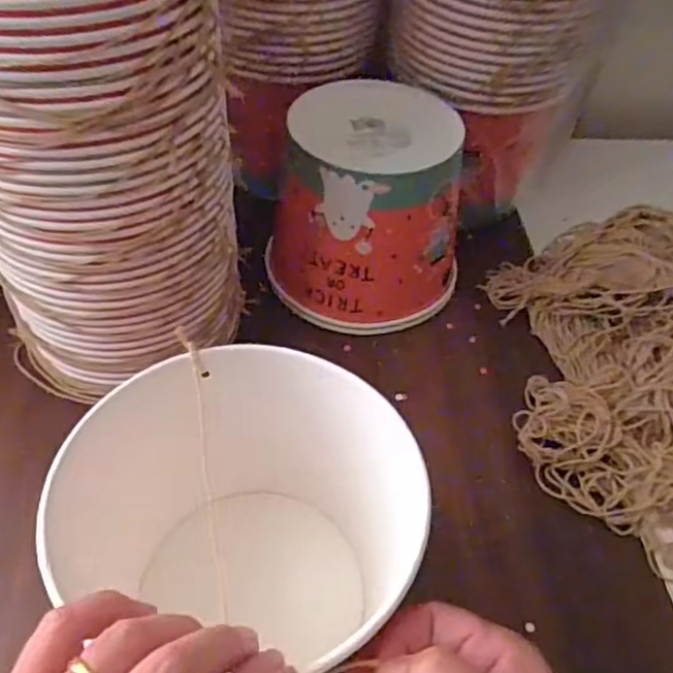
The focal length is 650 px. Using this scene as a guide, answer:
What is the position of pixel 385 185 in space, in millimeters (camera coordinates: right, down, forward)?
(33, -103, 441)

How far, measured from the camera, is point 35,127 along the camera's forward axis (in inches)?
12.55

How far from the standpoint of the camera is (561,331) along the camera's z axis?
526 millimetres

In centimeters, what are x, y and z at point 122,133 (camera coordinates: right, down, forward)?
(-10.9, -10.3, 32.9)

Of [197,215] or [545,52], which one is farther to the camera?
[545,52]

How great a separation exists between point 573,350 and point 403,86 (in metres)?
0.253

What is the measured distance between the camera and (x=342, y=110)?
0.502 meters

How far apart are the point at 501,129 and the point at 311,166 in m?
0.182

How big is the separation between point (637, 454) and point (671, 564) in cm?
7.1

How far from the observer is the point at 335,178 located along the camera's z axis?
0.443 m

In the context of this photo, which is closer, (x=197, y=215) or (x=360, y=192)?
(x=197, y=215)

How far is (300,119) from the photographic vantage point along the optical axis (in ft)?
1.564

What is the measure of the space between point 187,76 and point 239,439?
19.8cm

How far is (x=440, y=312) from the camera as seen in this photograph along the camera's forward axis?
54.6cm

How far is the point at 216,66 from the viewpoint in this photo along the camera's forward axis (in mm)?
360

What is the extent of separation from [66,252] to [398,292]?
24.0 cm

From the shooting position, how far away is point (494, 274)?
0.570 metres

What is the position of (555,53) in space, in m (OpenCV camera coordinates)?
(0.163, -0.211, 0.483)

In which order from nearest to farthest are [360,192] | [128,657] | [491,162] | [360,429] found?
[128,657] → [360,429] → [360,192] → [491,162]

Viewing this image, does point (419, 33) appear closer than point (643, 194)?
Yes

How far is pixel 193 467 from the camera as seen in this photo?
350 mm

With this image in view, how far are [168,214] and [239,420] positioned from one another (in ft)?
0.418

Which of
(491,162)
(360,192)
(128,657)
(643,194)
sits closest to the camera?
(128,657)
